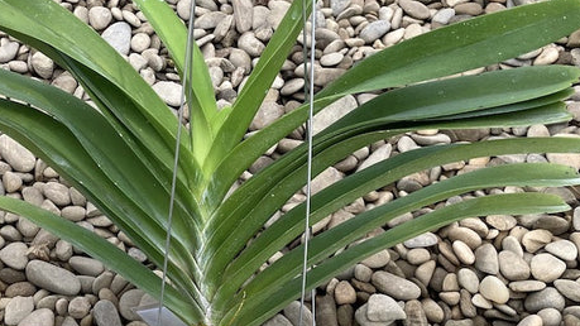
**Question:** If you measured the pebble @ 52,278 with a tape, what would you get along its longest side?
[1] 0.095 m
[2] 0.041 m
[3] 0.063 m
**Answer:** [2] 0.041 m

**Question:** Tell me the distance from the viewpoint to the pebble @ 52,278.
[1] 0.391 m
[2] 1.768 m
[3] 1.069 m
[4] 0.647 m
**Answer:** [3] 1.069 m

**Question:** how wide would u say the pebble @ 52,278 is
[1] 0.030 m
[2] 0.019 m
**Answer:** [2] 0.019 m

